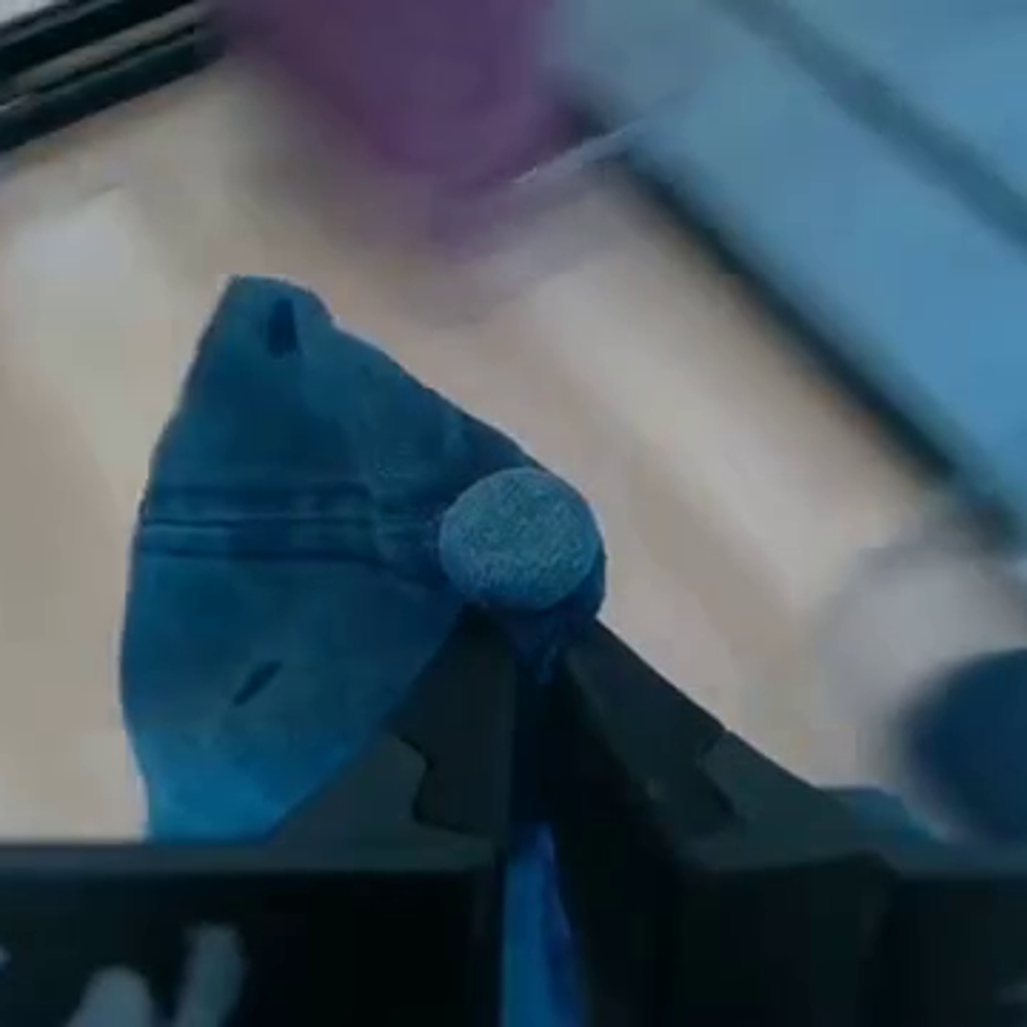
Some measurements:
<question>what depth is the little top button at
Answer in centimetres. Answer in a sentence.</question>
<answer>Along the camera's viewing axis, the little top button is 10.3 centimetres out.</answer>
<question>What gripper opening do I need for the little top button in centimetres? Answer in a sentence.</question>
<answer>The width of the little top button is 1.8 centimetres.</answer>
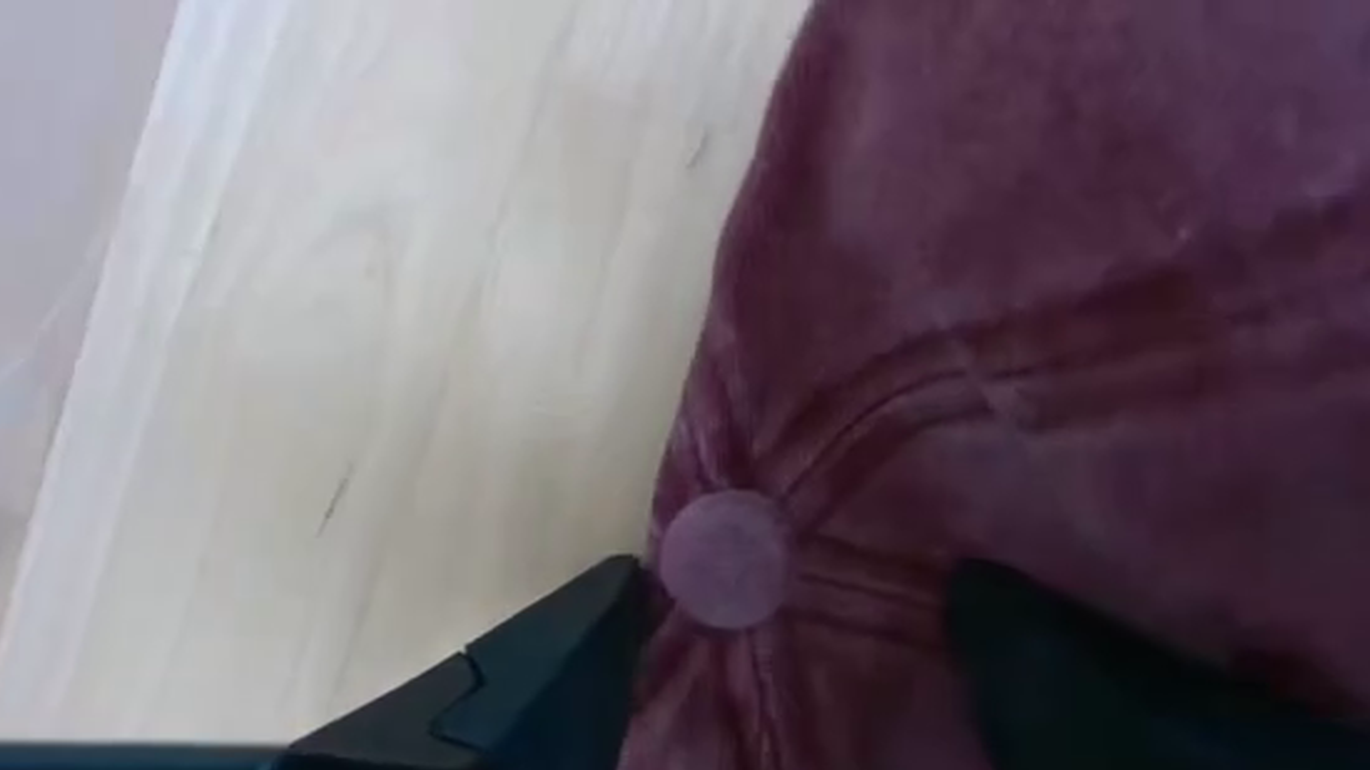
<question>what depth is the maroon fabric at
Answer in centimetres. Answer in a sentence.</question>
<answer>Along the camera's viewing axis, the maroon fabric is 8.7 centimetres out.</answer>
